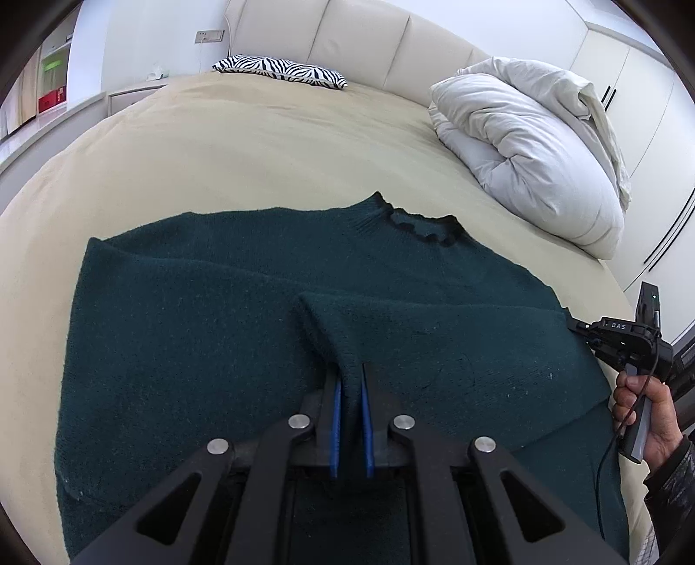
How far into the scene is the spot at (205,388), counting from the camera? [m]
0.099
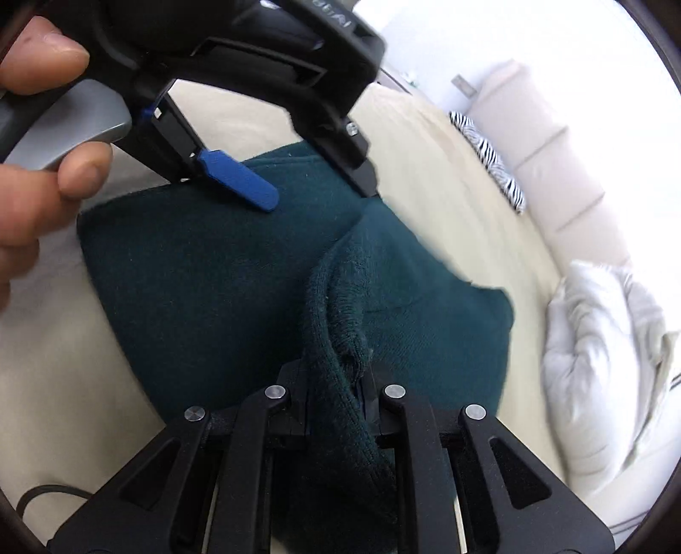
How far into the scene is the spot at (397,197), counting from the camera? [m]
0.324
